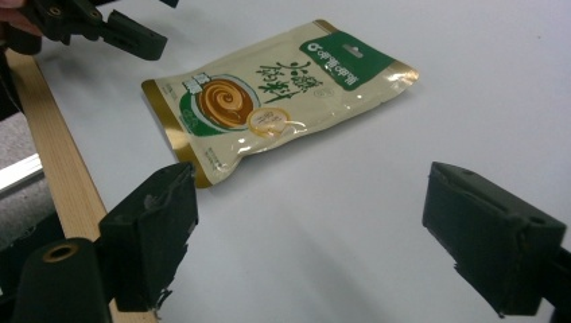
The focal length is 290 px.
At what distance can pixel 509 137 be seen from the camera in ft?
0.666

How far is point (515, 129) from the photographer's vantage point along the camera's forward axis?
20.7 centimetres

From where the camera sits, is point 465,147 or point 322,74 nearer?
point 465,147

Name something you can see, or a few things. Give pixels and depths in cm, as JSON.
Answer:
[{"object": "packet", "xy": [270, 94], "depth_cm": 21.8}]

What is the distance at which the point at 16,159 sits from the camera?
0.995 meters

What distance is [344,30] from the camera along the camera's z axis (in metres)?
0.286

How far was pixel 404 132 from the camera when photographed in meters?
0.209

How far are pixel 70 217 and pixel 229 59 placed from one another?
171 mm

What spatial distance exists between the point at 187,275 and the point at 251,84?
0.466 feet

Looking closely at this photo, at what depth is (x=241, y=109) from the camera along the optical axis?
0.685ft

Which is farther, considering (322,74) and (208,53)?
(208,53)

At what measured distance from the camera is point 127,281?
0.067 m

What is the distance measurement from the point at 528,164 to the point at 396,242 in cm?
11.0

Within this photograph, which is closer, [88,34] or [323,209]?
[323,209]

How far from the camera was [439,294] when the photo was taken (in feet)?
0.487

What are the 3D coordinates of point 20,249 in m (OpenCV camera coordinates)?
(-0.258, 0.086, 0.285)

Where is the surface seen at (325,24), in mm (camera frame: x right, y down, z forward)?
(40, -134, 283)

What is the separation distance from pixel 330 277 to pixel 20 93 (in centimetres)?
30.3
